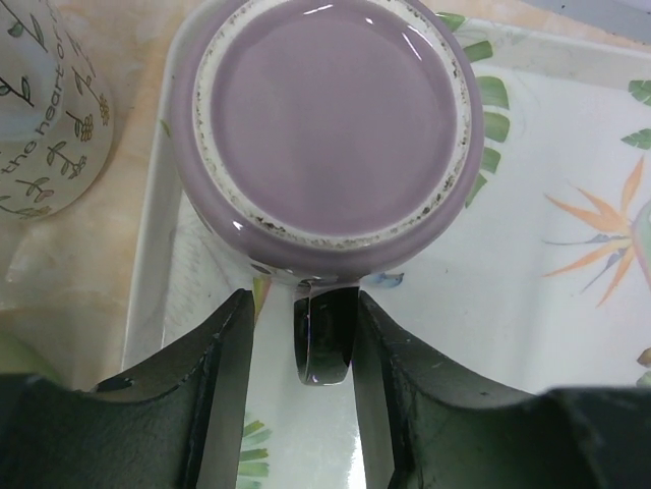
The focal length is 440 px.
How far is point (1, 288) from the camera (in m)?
0.18
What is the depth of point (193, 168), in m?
0.10
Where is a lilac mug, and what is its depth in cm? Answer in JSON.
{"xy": [327, 114], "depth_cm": 10.7}
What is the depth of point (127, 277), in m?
0.19
